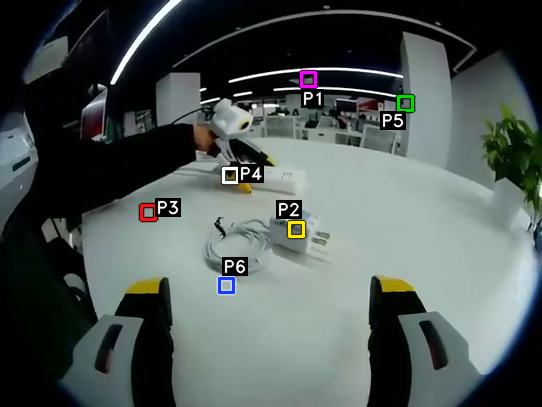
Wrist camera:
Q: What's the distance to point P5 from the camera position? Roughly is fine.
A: 82 inches
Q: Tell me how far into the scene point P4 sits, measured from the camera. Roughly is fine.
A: 14 inches
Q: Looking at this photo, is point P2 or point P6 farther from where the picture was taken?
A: Point P2
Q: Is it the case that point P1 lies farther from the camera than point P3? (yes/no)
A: Yes
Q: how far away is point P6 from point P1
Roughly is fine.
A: 211 inches
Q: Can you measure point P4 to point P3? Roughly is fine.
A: 7 inches
